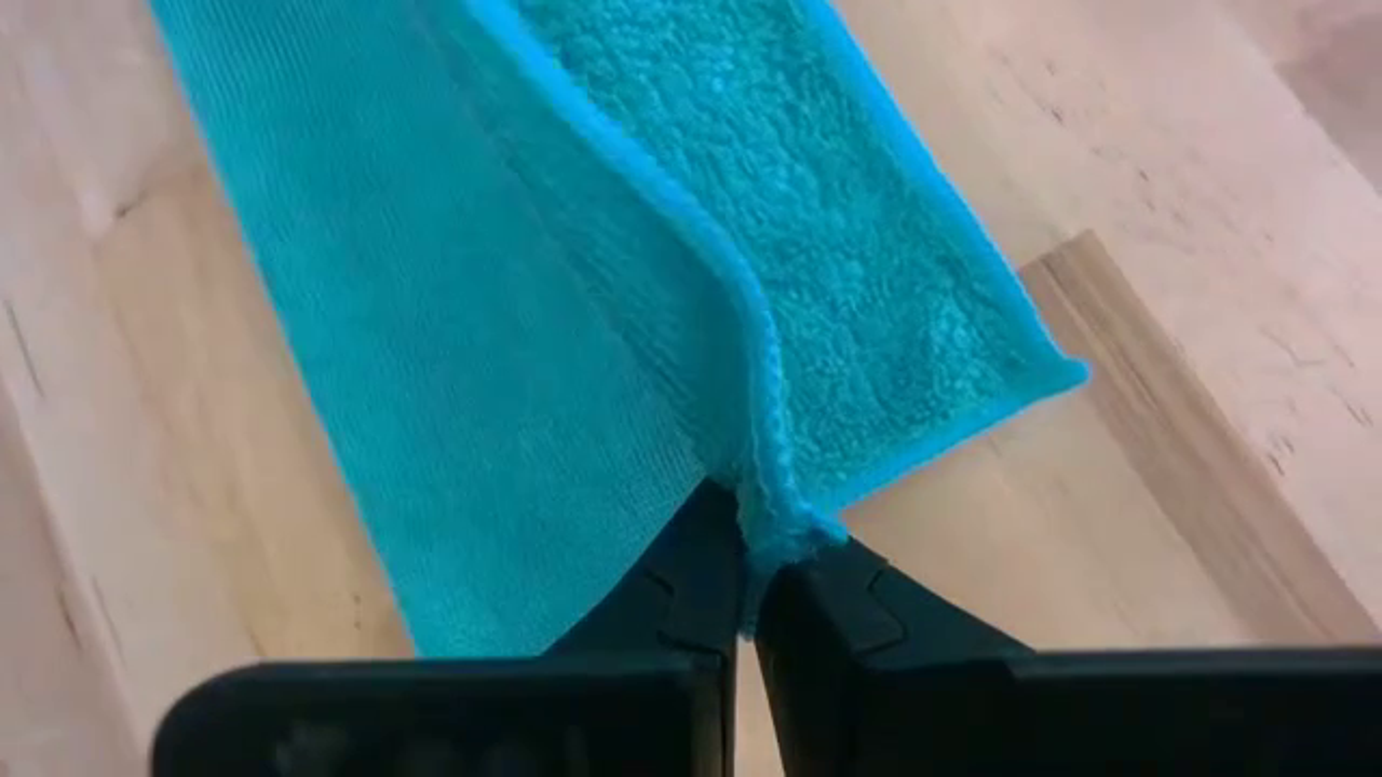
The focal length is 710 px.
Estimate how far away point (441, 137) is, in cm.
17.3
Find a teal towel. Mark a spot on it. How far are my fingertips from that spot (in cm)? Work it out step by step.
Where the fingertips would meet: pixel (755, 504), depth ~ 10.9 cm
Teal towel: pixel (568, 365), depth ~ 16.2 cm
Forward = object depth - fingertip depth = 16.2 - 10.9 = 5.3 cm
Right of the fingertips ~ -3.8 cm
Down from the fingertips ~ -2.3 cm
Straight-line distance = sqrt(forward**2 + right**2 + down**2) = sqrt(5.3**2 + (-3.8)**2 + (-2.3)**2) = 6.9 cm
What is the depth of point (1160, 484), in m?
0.137
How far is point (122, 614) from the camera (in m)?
0.190
